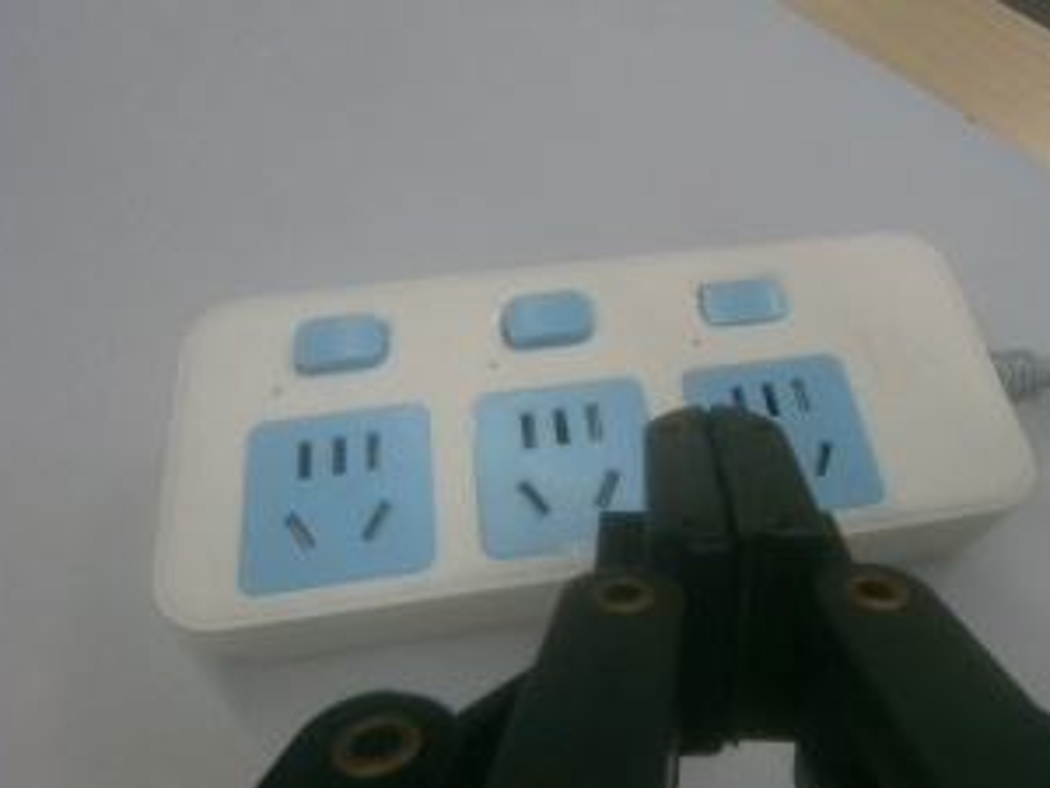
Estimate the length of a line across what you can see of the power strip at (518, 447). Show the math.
Actual size ≈ 16.6 cm
Endpoints: (167, 488), (998, 392)
Size in the image = √((998 − 167)² + (488 − 392)²) = 837 px
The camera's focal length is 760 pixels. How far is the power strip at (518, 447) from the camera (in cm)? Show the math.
Distance = focal length × actual size ÷ size in the image = 760 × 16.6 ÷ 837 = 15.1 cm
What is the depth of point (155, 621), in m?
0.158
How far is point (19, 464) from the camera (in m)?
0.172
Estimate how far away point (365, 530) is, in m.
0.138
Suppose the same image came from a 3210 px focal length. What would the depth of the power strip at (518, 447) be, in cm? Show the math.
Distance = focal length × actual size ÷ size in the image = 3210 × 16.6 ÷ 837 = 63.7 cm
